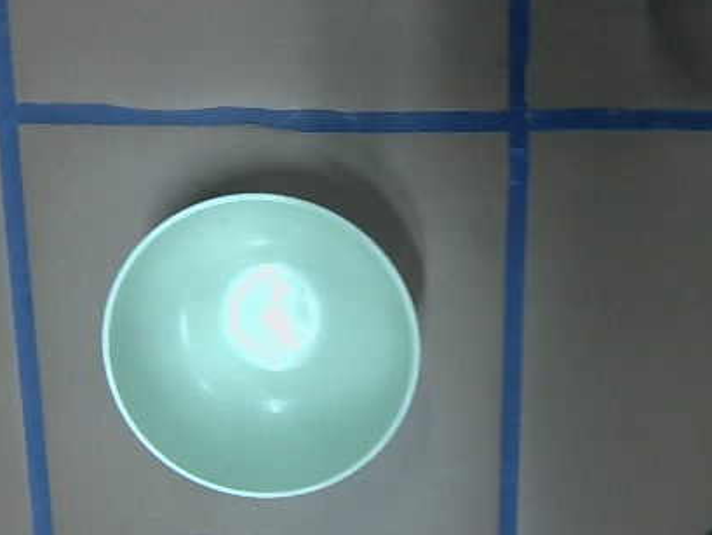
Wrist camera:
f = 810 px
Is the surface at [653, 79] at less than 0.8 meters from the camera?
Yes
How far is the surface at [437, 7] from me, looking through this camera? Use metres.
0.361 meters
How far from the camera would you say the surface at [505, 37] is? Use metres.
0.363 meters
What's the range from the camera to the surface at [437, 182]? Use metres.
0.377 meters
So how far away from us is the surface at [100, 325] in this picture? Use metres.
0.398 meters
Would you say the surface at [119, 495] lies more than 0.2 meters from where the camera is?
Yes
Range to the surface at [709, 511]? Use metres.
0.408 meters
